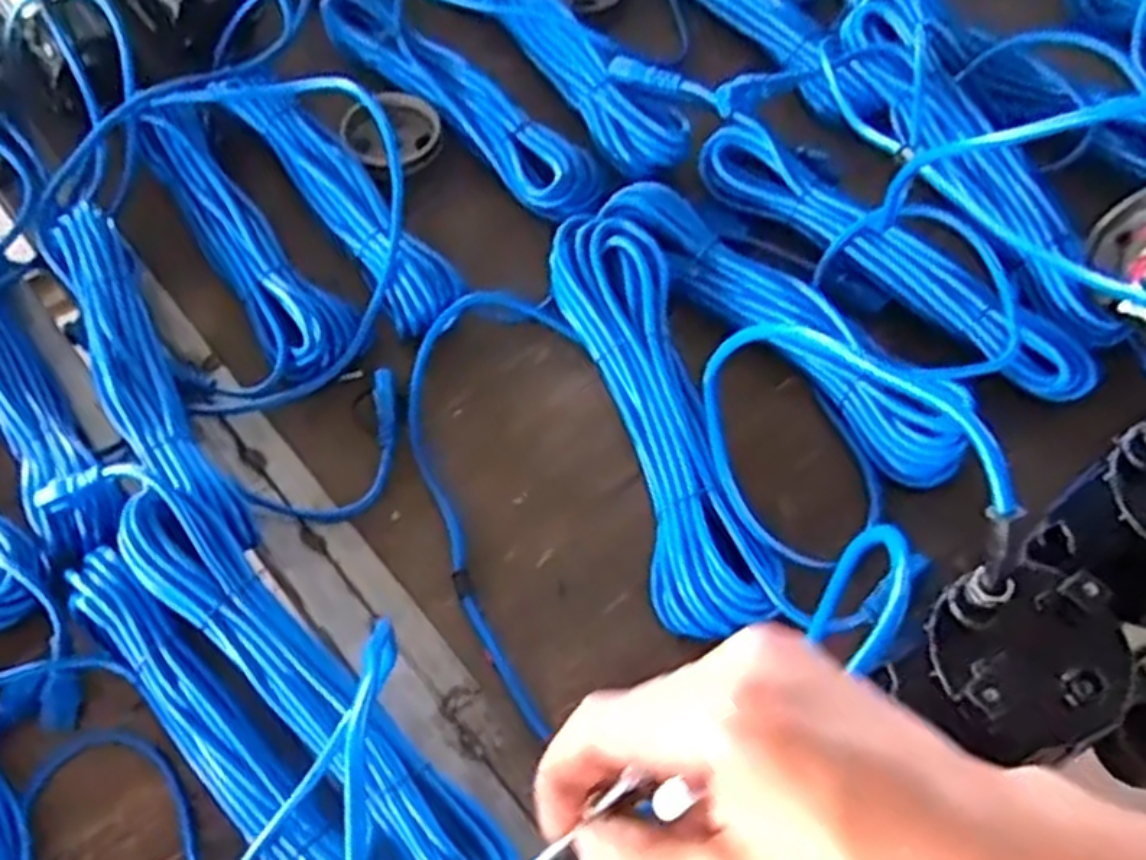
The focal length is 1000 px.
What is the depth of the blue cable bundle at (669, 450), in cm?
74.0
